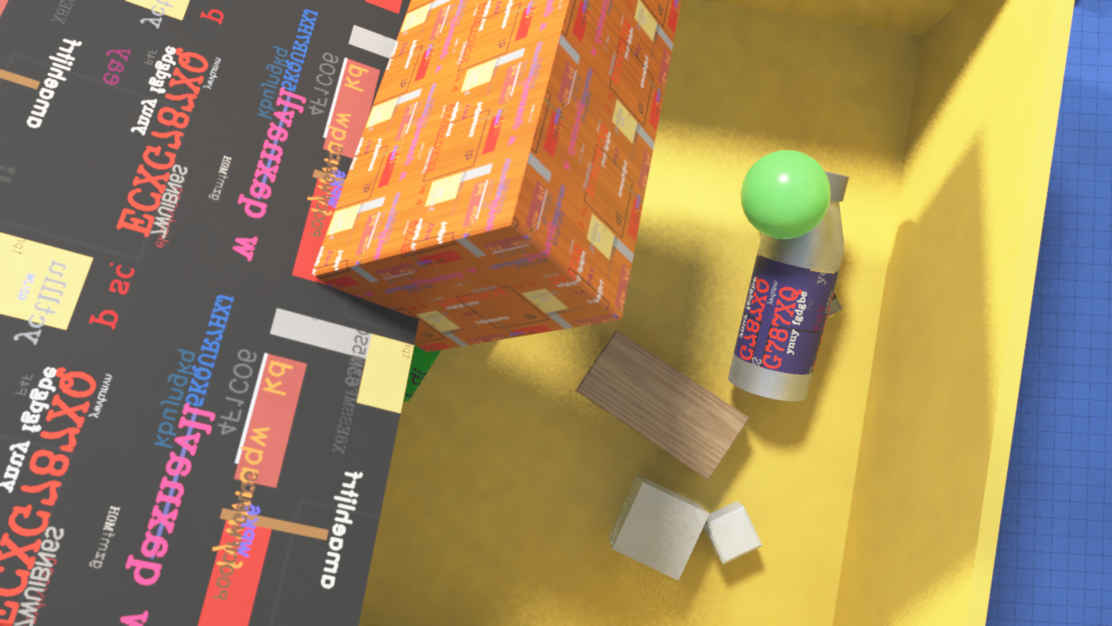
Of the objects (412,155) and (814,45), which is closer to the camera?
(412,155)

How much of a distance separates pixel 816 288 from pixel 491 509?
0.711 ft

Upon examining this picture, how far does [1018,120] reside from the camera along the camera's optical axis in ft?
1.383

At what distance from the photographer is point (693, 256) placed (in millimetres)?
567

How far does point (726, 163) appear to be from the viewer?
22.46 inches

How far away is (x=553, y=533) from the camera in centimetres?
55.9

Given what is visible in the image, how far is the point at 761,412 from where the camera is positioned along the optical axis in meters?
0.562

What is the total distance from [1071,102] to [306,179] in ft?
1.469

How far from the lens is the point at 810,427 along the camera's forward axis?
22.11 inches

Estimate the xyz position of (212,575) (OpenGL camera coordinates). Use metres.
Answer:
(-0.110, -0.084, -0.316)

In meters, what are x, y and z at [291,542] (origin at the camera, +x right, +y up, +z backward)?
(-0.088, -0.077, -0.329)

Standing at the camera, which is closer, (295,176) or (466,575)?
(295,176)

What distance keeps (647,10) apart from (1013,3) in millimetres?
180

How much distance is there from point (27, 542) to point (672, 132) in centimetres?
39.5

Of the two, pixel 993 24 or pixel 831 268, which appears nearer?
pixel 993 24

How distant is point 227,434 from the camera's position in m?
0.334

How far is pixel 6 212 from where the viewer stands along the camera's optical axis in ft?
1.093

